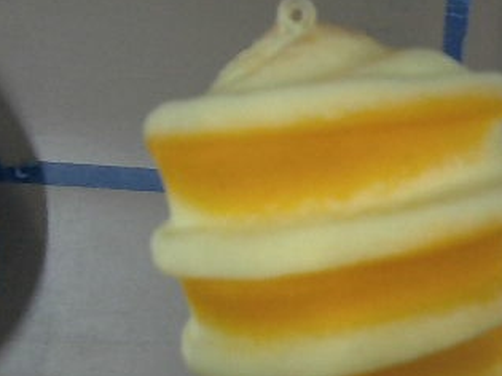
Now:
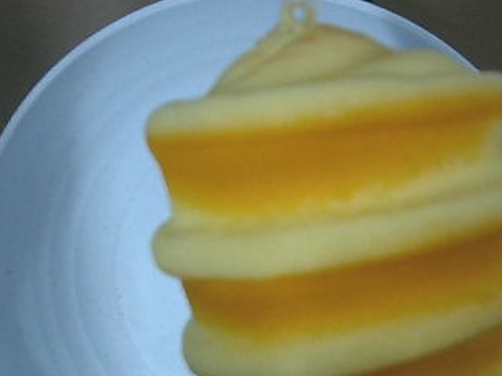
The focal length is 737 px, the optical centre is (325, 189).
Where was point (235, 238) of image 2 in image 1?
moved
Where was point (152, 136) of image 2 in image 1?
moved
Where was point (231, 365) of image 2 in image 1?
moved
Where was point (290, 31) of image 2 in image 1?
moved
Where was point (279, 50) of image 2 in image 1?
moved
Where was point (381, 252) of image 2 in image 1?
moved
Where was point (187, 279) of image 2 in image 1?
moved
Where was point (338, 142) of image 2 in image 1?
moved
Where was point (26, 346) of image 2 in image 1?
out of view
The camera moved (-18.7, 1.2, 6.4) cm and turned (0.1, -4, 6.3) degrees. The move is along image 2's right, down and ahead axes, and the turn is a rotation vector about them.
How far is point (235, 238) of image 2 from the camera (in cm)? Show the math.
Match in image 1: it moved, so can't triangulate
Estimated depth ≈ 10.7 cm
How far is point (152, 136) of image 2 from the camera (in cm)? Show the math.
Match in image 1: it moved, so can't triangulate
Estimated depth ≈ 11.2 cm
